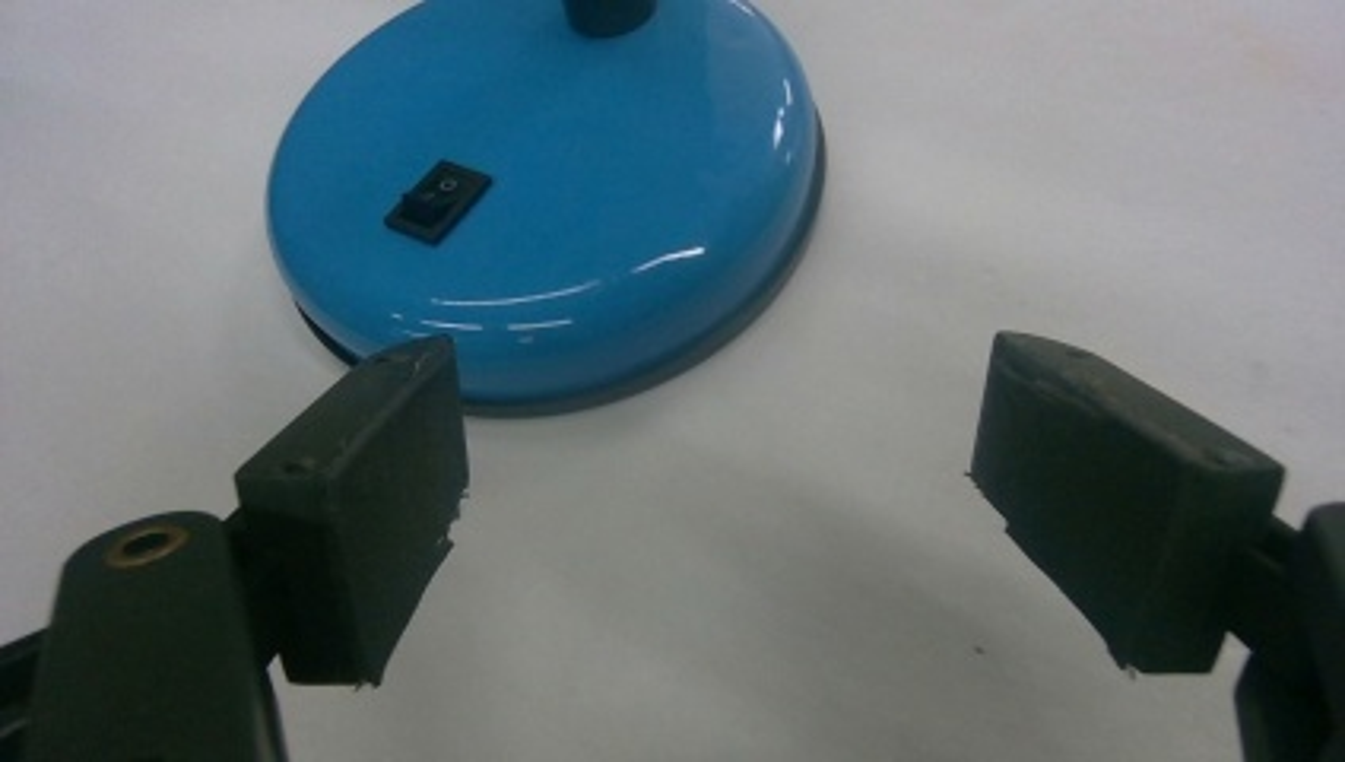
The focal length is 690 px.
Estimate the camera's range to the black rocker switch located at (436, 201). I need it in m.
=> roughly 0.152 m
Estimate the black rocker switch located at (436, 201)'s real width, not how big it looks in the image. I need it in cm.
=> roughly 2.0 cm
